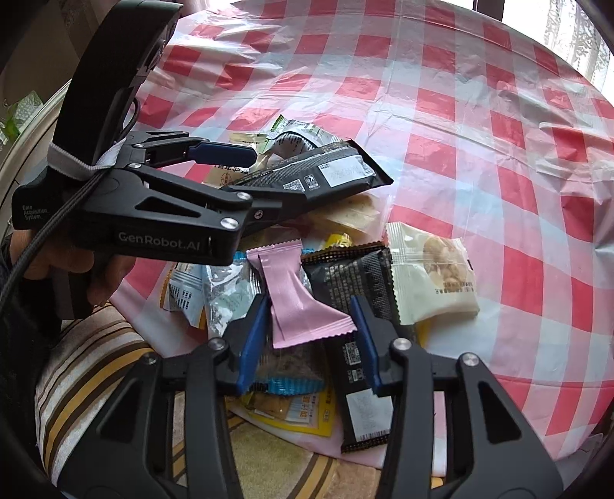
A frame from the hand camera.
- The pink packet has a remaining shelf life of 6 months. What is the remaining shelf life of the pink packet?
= The remaining shelf life of the pink packet is 6 months.
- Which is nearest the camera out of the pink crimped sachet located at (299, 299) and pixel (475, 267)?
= pink crimped sachet located at (299, 299)
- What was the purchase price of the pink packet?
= The purchase price of the pink packet cannot be determined from the photo.
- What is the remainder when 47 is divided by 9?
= The remainder is 2.
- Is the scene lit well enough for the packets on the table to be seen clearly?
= Yes, the scene is lit well enough for the packets to be seen clearly.
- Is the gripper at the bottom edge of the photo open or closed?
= The gripper at the bottom edge is open, with its two blue-tipped jaws apart.
